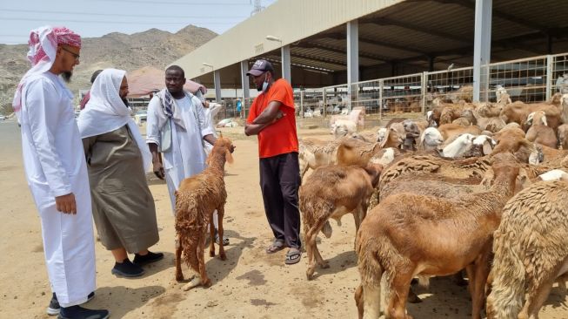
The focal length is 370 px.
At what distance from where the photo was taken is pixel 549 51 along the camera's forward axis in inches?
941

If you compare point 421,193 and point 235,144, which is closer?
point 421,193

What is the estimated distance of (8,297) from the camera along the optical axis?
3904mm

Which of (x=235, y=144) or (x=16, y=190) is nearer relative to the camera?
(x=16, y=190)

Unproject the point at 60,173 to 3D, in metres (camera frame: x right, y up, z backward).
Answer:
(-1.82, -0.12, -2.99)

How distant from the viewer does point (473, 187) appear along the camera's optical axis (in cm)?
328

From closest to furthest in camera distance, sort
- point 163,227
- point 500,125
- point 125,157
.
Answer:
point 125,157, point 163,227, point 500,125

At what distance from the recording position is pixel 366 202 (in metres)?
4.15

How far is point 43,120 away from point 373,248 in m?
2.74

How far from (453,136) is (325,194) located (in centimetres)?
407

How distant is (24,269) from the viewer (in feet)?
15.1

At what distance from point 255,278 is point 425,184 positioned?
2.03 m

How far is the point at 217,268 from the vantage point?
4328 millimetres

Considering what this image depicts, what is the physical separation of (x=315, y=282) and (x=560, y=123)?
753 centimetres

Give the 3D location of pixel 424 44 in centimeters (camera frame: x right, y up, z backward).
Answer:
(1020, 834, -2667)

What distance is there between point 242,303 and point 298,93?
78.1 feet

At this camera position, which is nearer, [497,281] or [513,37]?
[497,281]

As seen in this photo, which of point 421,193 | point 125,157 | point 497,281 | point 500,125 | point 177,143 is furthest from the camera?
point 500,125

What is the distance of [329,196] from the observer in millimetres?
3832

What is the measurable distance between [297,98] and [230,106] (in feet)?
43.3

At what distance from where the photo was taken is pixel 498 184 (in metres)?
2.99

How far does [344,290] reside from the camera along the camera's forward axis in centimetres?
362

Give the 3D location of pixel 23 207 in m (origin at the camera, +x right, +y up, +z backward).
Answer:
(-5.46, -1.01, -7.73)
